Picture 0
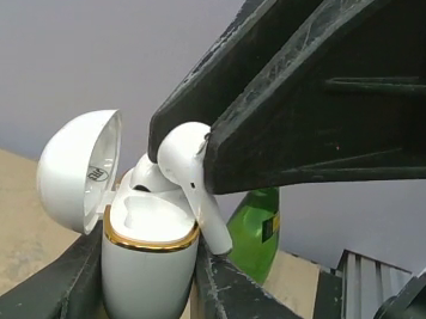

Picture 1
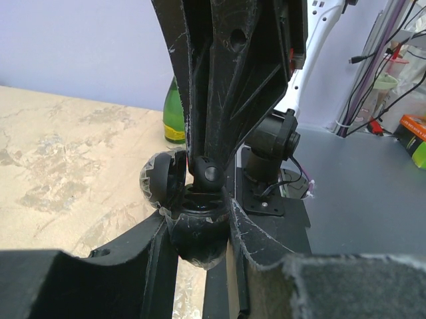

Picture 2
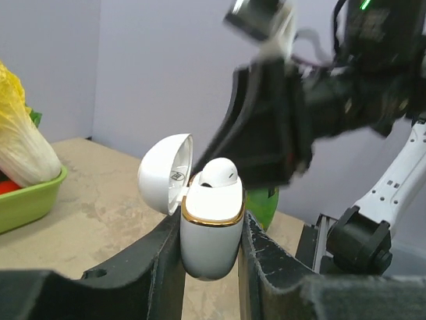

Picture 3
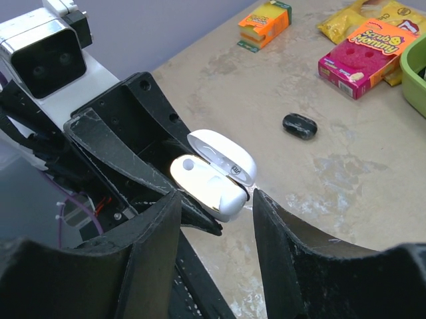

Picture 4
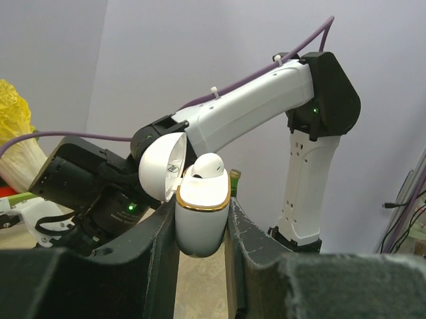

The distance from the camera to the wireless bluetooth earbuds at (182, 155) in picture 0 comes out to 10 cm.
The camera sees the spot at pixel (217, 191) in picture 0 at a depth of 10 cm.
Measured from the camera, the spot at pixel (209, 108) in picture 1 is 13 cm away.
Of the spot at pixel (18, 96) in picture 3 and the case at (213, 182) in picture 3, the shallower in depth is the case at (213, 182) in picture 3.
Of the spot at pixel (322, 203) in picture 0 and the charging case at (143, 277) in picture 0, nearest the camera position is the charging case at (143, 277) in picture 0.
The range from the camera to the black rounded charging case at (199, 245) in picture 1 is 10 cm.
